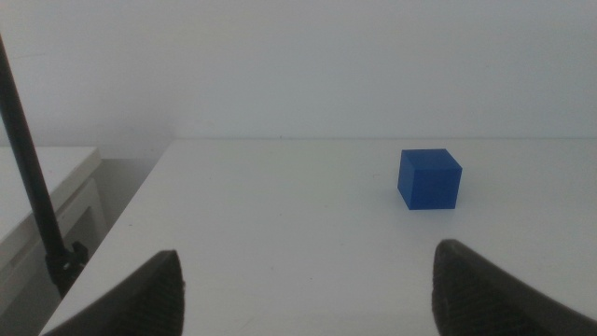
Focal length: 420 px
State the distance between the gripper fingertips and the blue cube. Measure in cm. Number only.
35.1
